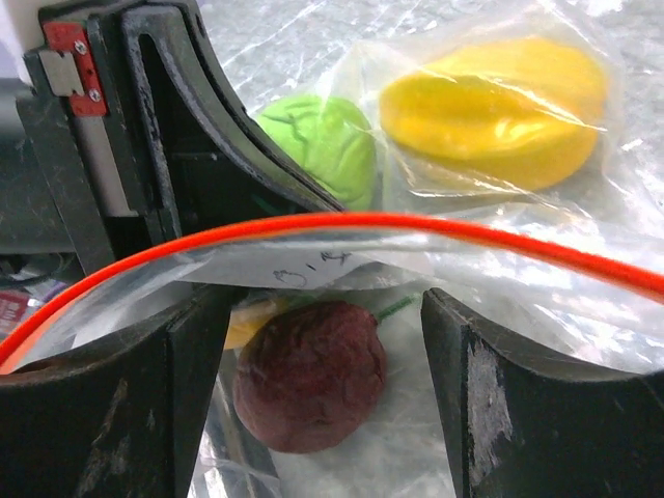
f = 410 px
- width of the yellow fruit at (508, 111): 5.8 centimeters.
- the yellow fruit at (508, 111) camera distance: 14.9 centimeters.
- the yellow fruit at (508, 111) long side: 8.8 centimeters.
